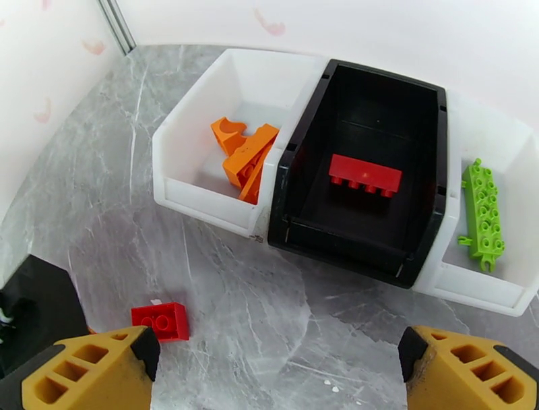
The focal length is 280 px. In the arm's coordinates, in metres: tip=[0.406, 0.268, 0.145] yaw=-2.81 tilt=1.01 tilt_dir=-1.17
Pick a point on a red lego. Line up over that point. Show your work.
Red lego: pixel (167, 317)
Spot straight below the gripper: (299, 351)
Error right in the picture ≈ -0.107 m
Error up in the picture ≈ 0.023 m
Picture right, in the arm's axes = (cos(yaw), sin(yaw)) = (cos(-2.81), sin(-2.81)) = (-0.946, -0.326)
Picture up, in the arm's axes = (-sin(yaw), cos(yaw)) = (0.326, -0.946)
Move = error right × picture right + error up × picture up = -0.107 × (-0.946, -0.326) + 0.023 × (0.326, -0.946) = (0.109, 0.013) m
Goal = tip + move = (0.406, 0.268) + (0.109, 0.013) = (0.515, 0.281) m
Length of the move = √(0.109² + 0.013²) = 0.110 m
Already lined up (within 0.02 m)? 0.110 ≥ 0.02, so no
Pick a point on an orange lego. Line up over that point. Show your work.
Orange lego: pixel (227, 131)
Spot straight below the gripper: (299, 351)
Error right in the picture ≈ -0.065 m
Error up in the picture ≈ 0.212 m
Picture right, in the arm's axes = (cos(yaw), sin(yaw)) = (cos(-2.81), sin(-2.81)) = (-0.946, -0.326)
Picture up, in the arm's axes = (-sin(yaw), cos(yaw)) = (0.326, -0.946)
Move = error right × picture right + error up × picture up = -0.065 × (-0.946, -0.326) + 0.212 × (0.326, -0.946) = (0.131, -0.179) m
Goal = tip + move = (0.406, 0.268) + (0.131, -0.179) = (0.537, 0.089) m
Length of the move = √(0.131² + (-0.179)²) = 0.222 m
Already lined up (within 0.02 m)? 0.222 ≥ 0.02, so no
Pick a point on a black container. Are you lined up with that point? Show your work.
Black container: pixel (384, 119)
Spot straight below the gripper: (299, 351)
Error right in the picture ≈ 0.104 m
Error up in the picture ≈ 0.216 m
Picture right, in the arm's axes = (cos(yaw), sin(yaw)) = (cos(-2.81), sin(-2.81)) = (-0.946, -0.326)
Picture up, in the arm's axes = (-sin(yaw), cos(yaw)) = (0.326, -0.946)
Move = error right × picture right + error up × picture up = 0.104 × (-0.946, -0.326) + 0.216 × (0.326, -0.946) = (-0.028, -0.238) m
Goal = tip + move = (0.406, 0.268) + (-0.028, -0.238) = (0.378, 0.030) m
Length of the move = √((-0.028)² + (-0.238)²) = 0.240 m
Lined up (within 0.02 m)? 0.240 ≥ 0.02, so no
